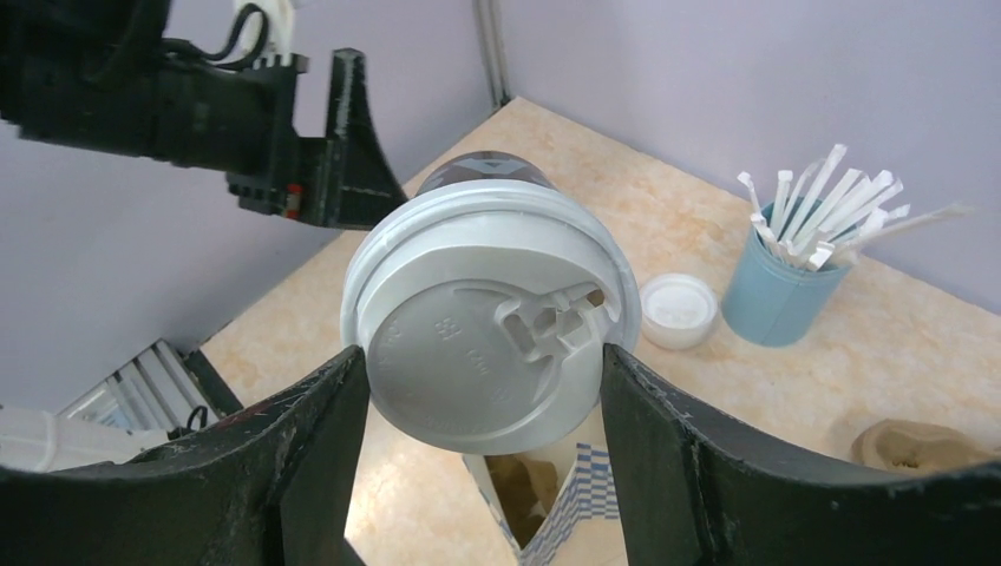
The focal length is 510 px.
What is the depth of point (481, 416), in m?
0.15
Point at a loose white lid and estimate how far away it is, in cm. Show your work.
Position in the image: (675, 309)
Opposite edges: (678, 272), (682, 349)
Span in the image = sqrt((682 - 678)^2 + (349 - 272)^2) = 77 px
True span: about 9.8 cm
Distance from the camera = focal length * true span / span in the image = 510 * 9.8 / 77 = 64.9 cm
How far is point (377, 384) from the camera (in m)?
0.14
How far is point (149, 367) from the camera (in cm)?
73.2
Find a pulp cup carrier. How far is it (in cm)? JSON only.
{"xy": [922, 446], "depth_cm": 48.2}
